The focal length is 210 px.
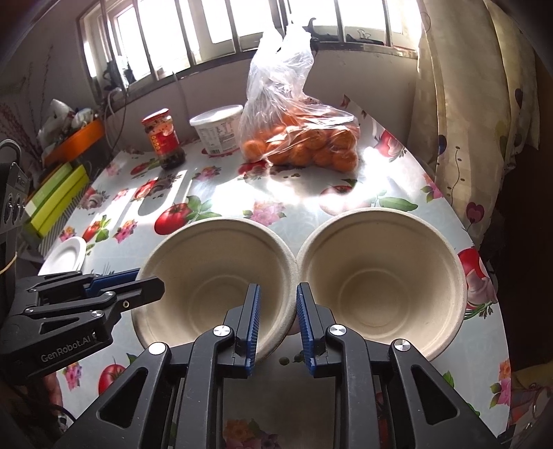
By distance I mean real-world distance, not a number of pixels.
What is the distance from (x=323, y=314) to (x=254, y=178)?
0.912ft

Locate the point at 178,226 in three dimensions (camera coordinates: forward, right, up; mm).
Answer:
(282, -139, 12)

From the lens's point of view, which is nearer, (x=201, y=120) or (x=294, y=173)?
(x=294, y=173)

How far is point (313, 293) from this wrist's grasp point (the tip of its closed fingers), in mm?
33

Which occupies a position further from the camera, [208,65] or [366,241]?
[208,65]

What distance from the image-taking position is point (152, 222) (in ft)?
0.99

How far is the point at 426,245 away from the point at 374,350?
12.3 centimetres

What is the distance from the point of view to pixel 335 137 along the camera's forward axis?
28.5 centimetres

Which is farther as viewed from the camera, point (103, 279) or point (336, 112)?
point (336, 112)

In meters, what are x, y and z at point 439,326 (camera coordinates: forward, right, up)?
(0.103, 0.112, -0.063)

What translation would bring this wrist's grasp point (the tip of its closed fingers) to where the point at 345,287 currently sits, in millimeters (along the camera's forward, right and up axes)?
(46, 60, -9)

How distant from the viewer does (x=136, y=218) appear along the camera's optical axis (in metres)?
0.32

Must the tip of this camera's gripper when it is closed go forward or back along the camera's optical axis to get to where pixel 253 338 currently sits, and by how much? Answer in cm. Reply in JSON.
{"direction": "back", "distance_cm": 5.1}

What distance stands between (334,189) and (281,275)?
0.18m

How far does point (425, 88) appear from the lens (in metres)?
0.35

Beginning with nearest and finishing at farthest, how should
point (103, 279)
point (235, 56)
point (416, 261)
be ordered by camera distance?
point (103, 279) < point (416, 261) < point (235, 56)

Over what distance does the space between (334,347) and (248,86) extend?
37.9 cm

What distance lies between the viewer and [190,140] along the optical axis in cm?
55.6

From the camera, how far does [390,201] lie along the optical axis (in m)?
0.25

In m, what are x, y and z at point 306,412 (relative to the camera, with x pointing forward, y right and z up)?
(0.115, 0.023, -0.130)

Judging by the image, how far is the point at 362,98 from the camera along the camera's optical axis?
0.46 meters

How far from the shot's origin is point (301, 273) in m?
0.14

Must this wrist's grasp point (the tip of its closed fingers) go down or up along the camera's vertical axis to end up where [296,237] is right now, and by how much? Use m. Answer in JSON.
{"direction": "up", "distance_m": 0.034}

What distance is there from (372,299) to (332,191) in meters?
0.16

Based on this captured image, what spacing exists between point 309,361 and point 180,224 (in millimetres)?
267

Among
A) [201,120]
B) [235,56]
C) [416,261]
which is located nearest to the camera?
[416,261]

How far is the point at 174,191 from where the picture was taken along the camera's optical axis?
35.4cm
